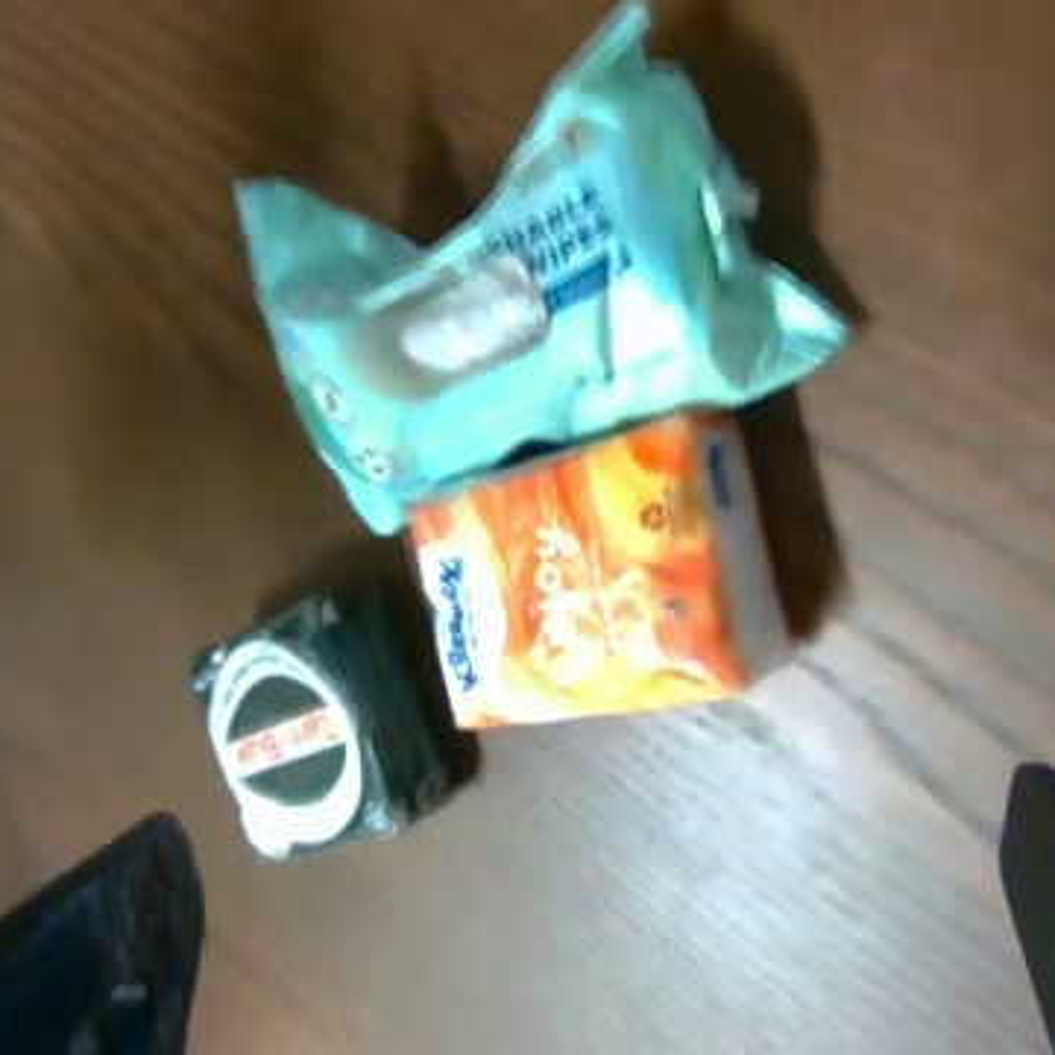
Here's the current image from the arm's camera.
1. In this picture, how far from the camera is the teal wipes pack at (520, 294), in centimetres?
I'd estimate 18.1 centimetres.
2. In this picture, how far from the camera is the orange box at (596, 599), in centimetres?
I'd estimate 18.5 centimetres.
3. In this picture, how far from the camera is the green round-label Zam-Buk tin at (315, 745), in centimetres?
I'd estimate 24.6 centimetres.
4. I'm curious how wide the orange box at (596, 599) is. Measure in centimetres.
Around 5.3 centimetres across.
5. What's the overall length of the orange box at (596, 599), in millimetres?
Approximately 74 millimetres.
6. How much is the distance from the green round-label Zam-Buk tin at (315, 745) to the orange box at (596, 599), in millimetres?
Around 103 millimetres, point to point.
